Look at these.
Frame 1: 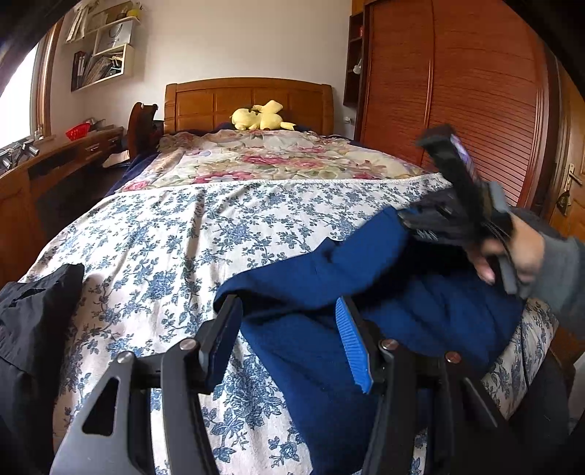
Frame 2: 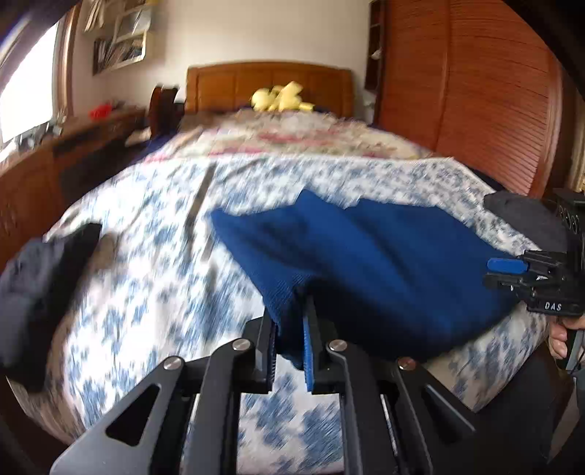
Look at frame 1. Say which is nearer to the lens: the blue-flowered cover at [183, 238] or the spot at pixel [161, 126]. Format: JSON {"result": "blue-flowered cover at [183, 238]"}
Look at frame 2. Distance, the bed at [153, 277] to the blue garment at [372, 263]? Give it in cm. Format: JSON {"result_cm": 29.5}
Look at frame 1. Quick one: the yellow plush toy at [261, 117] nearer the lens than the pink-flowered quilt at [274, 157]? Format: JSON {"result": false}
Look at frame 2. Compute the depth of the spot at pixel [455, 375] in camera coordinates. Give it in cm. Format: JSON {"result_cm": 15.7}
